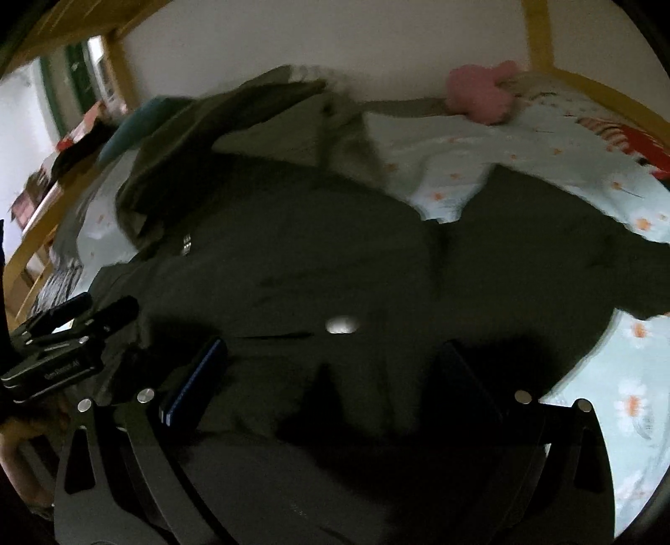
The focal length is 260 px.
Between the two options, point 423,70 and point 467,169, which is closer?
point 467,169

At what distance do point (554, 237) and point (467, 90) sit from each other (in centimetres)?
66.4

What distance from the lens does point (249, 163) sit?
31.9cm

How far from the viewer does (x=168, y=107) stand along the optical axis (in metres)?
0.628

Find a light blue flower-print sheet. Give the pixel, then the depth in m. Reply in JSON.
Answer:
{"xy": [461, 168], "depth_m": 0.434}

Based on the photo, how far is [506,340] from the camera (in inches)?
6.38

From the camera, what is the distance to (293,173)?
1.019ft

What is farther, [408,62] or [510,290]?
[408,62]

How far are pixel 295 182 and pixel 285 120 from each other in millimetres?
119

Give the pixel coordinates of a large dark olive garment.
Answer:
(293,252)

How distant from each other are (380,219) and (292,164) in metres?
0.139

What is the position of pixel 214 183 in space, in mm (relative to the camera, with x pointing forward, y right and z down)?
(337, -181, -134)

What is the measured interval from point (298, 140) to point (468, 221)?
0.811ft

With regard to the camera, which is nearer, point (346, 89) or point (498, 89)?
point (498, 89)

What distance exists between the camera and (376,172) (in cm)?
34.9

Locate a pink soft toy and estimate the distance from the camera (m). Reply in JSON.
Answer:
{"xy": [482, 94], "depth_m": 0.532}

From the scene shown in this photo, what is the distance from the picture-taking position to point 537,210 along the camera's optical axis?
227 millimetres

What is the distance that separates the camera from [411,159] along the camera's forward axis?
19.08 inches

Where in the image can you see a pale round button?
(342, 325)

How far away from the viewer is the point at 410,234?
0.257 meters

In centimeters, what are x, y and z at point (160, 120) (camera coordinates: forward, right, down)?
(62.4, -61.0, -53.1)
